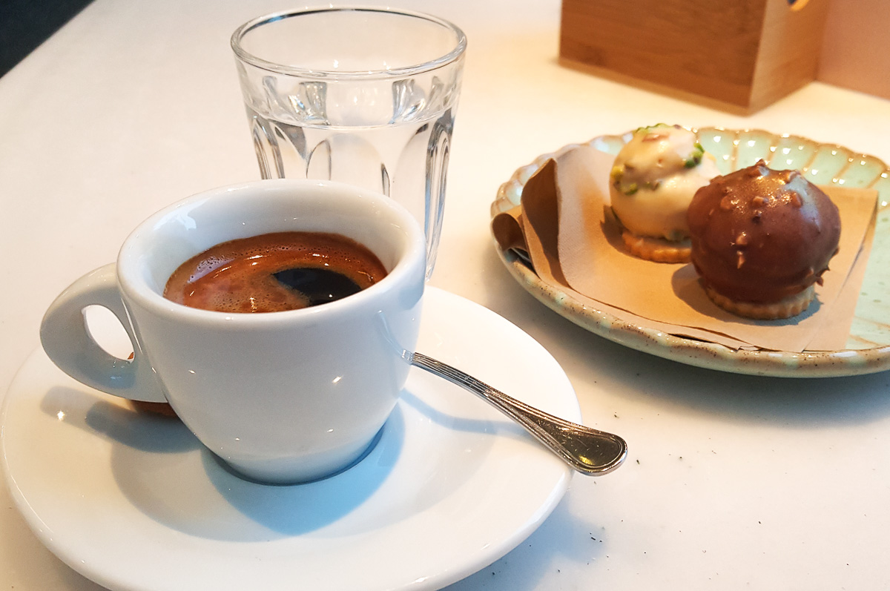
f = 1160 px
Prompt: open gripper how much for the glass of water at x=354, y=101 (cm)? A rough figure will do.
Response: Maybe 7 cm.

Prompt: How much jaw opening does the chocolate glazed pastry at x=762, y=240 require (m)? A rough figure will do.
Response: It's about 0.04 m across.

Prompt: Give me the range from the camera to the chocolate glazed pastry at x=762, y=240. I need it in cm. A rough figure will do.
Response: Maybe 32 cm.

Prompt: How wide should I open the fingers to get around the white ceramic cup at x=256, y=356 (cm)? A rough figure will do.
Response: 6 cm, roughly.

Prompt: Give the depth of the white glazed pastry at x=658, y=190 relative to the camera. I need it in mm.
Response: Approximately 363 mm.

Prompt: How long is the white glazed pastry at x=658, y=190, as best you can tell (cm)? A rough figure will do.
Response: About 4 cm.

